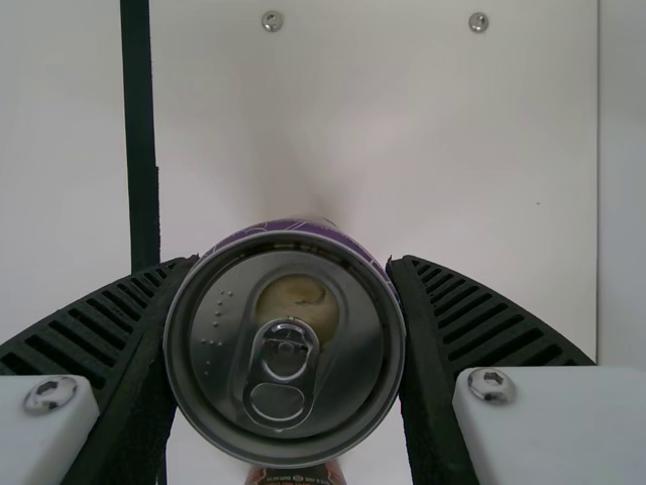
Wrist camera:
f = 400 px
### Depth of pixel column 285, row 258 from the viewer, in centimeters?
Approx. 9.2 cm

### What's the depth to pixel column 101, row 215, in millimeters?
Approx. 257 mm

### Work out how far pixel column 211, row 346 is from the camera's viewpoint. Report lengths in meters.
Approx. 0.092 m

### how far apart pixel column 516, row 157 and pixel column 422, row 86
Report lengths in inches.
Approx. 3.2 in

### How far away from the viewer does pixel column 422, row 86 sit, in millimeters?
Approx. 265 mm

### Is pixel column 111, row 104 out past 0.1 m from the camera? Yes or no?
Yes

